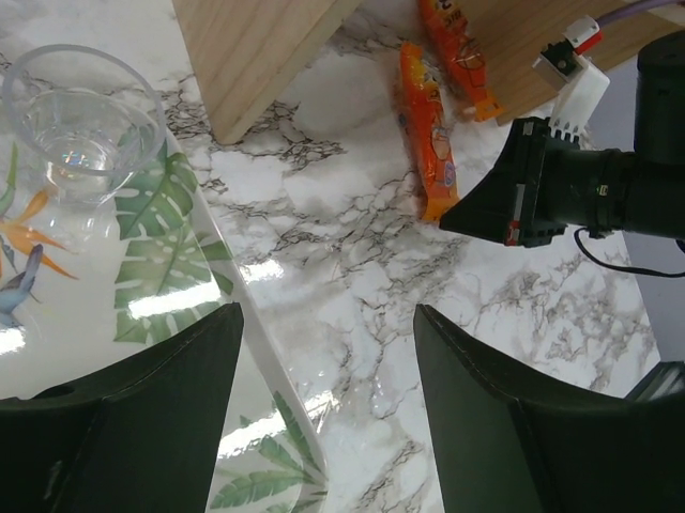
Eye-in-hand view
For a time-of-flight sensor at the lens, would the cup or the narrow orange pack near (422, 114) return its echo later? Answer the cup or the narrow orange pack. the narrow orange pack
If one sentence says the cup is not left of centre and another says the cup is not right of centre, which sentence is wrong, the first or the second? the first
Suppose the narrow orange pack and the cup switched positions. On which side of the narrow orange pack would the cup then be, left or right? right
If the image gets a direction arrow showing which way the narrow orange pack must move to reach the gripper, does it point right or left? left
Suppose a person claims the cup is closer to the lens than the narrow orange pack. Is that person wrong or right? right
